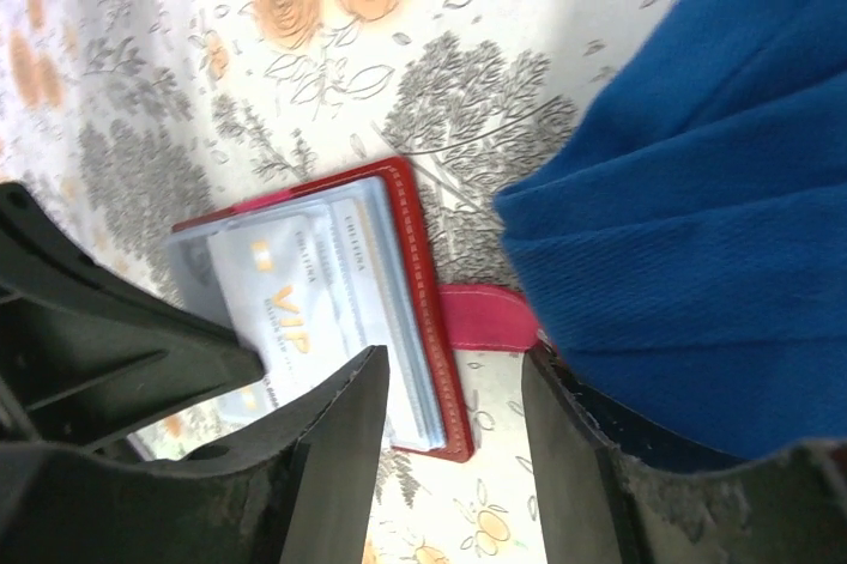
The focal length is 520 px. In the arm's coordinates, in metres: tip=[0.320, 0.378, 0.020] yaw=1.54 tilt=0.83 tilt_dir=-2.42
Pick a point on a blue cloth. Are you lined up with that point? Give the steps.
Blue cloth: at (732, 228)
Spot straight below the gripper: (482, 341)
Error right in the image ≈ 0.070 m
Error up in the image ≈ 0.046 m
Image right, in the arm's axes = (cos(yaw), sin(yaw)) = (cos(1.54), sin(1.54)) = (0.031, 1.000)
Image up, in the arm's axes = (-sin(yaw), cos(yaw)) = (-1.000, 0.031)
Move = error right * image right + error up * image up = 0.070 * (0.031, 1.000) + 0.046 * (-1.000, 0.031) = (-0.044, 0.071) m
Target = tip + move = (0.320, 0.378) + (-0.044, 0.071) = (0.276, 0.449) m
Length of the move = sqrt((-0.044)^2 + 0.071^2) = 0.084 m
Lined up (within 0.02 m)? 0.084 >= 0.02, so no
